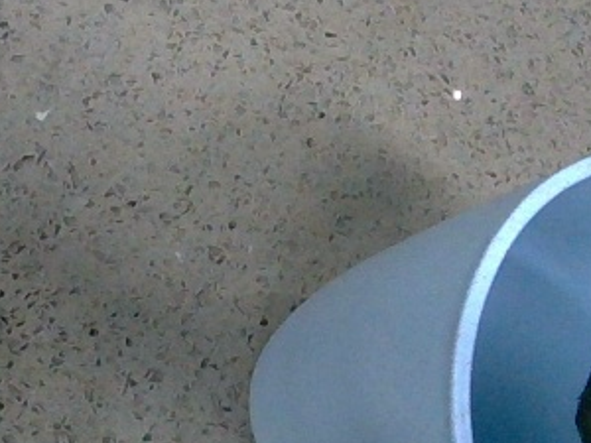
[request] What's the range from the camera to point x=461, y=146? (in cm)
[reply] 24.7 centimeters.
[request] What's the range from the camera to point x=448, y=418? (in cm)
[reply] 10.3 centimeters.
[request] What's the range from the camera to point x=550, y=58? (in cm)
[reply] 27.1 centimeters.
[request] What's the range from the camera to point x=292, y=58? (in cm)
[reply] 22.8 centimeters.
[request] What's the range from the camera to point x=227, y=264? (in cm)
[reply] 20.5 centimeters.
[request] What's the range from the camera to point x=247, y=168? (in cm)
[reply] 21.4 centimeters.
